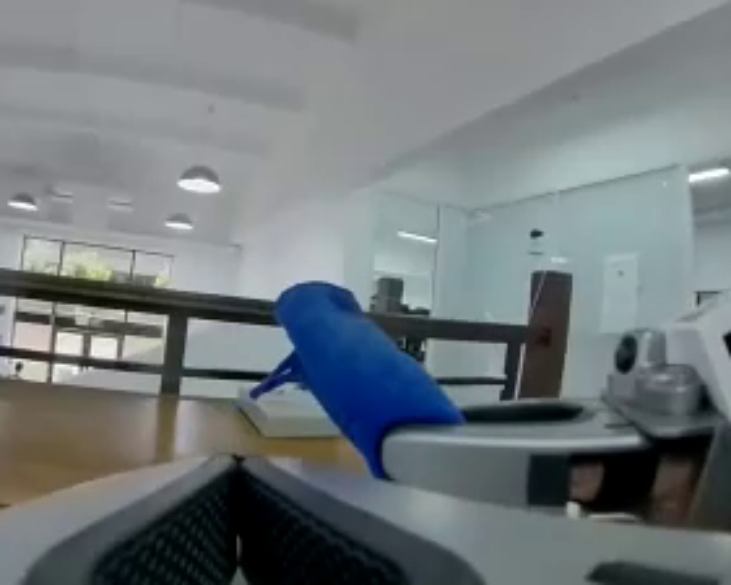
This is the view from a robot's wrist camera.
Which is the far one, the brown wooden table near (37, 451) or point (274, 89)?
point (274, 89)
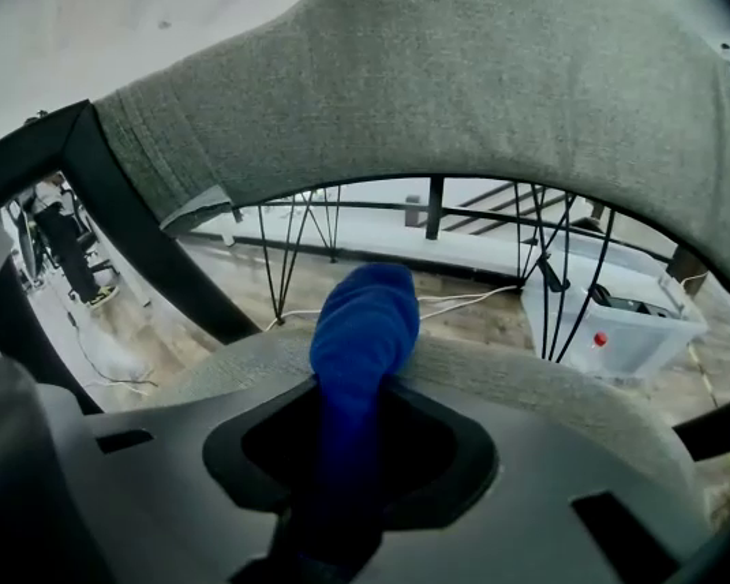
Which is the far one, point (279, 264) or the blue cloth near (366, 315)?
point (279, 264)
